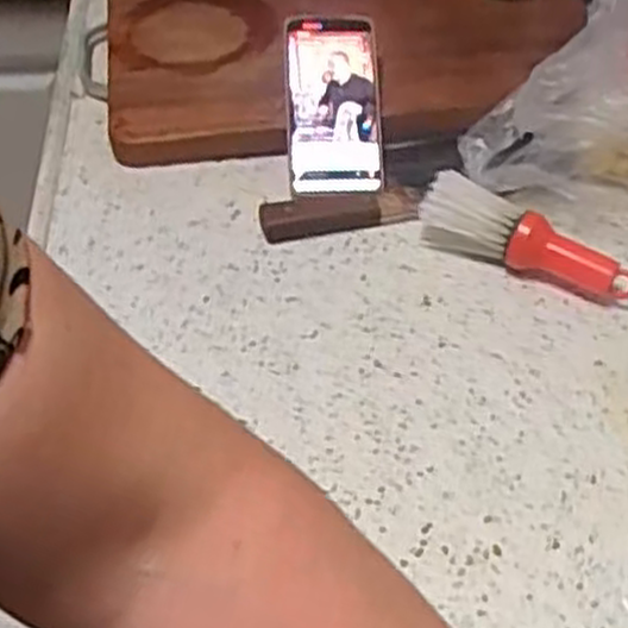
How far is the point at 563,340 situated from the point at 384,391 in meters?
0.133

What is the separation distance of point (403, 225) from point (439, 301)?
0.250ft

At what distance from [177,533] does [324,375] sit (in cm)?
37.0

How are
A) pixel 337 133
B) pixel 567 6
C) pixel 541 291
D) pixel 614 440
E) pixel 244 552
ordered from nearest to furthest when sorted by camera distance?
pixel 244 552
pixel 614 440
pixel 541 291
pixel 337 133
pixel 567 6

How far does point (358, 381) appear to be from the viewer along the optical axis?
0.620 m

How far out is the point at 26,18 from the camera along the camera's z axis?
107.4 centimetres

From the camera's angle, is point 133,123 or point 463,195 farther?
point 133,123

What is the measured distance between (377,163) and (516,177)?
11.3 cm

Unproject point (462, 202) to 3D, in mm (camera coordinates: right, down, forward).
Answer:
(108, -81, 677)

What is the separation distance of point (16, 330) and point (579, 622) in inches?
15.18

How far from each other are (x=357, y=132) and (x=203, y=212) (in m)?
0.137

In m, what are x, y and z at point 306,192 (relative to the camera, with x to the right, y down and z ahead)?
(-0.005, -0.094, 0.731)

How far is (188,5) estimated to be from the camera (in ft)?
2.930

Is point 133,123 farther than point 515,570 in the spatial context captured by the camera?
Yes

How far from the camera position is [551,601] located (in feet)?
1.666

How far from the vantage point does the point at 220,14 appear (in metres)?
0.883

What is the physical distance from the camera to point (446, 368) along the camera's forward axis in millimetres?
623

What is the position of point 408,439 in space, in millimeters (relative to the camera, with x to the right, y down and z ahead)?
(60, 79, 583)

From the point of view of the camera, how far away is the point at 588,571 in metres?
0.520

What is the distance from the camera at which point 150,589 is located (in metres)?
0.264

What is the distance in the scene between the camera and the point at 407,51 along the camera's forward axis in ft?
2.688

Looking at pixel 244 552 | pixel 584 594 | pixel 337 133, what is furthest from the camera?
pixel 337 133

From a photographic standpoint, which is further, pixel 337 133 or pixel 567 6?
pixel 567 6
